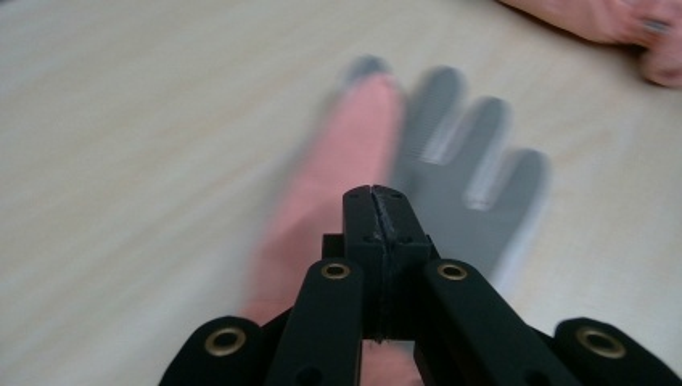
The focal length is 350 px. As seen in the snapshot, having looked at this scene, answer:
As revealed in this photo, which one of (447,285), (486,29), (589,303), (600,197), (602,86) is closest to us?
(447,285)

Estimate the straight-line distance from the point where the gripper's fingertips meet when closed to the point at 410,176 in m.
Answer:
0.09

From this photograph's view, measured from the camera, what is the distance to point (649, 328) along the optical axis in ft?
0.52

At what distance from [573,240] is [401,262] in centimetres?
14.3

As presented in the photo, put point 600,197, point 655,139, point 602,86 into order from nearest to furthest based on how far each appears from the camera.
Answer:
point 600,197 → point 655,139 → point 602,86

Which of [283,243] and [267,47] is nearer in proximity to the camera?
[283,243]

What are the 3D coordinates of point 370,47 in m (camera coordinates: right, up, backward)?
(0.020, 0.100, -0.240)

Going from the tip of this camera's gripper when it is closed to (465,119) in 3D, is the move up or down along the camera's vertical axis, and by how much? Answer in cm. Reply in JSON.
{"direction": "up", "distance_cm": 5.2}

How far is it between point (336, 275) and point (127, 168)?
0.549ft

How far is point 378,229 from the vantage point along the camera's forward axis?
0.286 feet

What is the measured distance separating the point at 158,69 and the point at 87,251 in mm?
122

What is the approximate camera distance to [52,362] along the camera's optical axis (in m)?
0.14

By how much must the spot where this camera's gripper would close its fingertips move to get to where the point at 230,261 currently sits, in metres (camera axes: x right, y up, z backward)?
(-0.062, -0.025, -0.053)

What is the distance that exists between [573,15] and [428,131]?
141mm

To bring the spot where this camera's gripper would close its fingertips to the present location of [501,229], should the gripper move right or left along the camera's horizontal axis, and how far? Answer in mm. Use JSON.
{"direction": "right", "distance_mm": 72}

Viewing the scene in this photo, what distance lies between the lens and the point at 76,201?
179 mm

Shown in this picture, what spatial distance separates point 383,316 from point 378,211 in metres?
0.03

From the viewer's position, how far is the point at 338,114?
0.21 m

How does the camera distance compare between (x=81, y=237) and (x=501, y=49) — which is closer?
(x=81, y=237)

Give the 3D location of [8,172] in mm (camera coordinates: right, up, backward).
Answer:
(-178, 11, -186)

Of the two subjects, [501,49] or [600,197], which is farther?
[501,49]

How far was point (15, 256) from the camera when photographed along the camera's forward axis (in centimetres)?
16.5

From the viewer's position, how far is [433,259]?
0.256 feet

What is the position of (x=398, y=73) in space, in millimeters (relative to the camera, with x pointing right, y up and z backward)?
(37, 79, -229)

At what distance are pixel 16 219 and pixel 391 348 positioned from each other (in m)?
0.19

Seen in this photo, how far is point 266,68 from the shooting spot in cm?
22.8

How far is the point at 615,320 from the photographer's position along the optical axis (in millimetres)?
159
